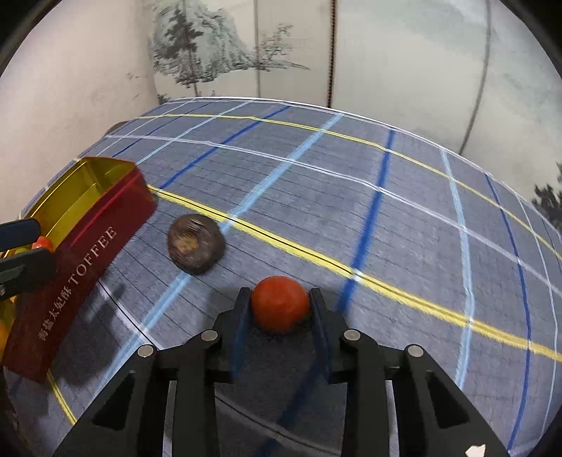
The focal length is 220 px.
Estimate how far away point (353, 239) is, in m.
0.158
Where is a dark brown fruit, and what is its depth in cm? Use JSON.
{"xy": [196, 240], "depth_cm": 13.1}
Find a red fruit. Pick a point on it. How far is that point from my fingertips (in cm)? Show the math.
Where the fingertips would meet: pixel (280, 298), depth ≈ 12.9 cm
Red fruit: pixel (280, 302), depth ≈ 9.7 cm
Forward = object depth - fingertip depth = 9.7 - 12.9 = -3.2 cm
Right of the fingertips ≈ 0.0 cm
Down from the fingertips ≈ -0.7 cm
Total distance = sqrt(forward^2 + right^2 + down^2) = sqrt((-3.2)^2 + 0.0^2 + (-0.7)^2) = 3.3 cm
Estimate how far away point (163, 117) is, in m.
0.399
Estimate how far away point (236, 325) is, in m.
0.083
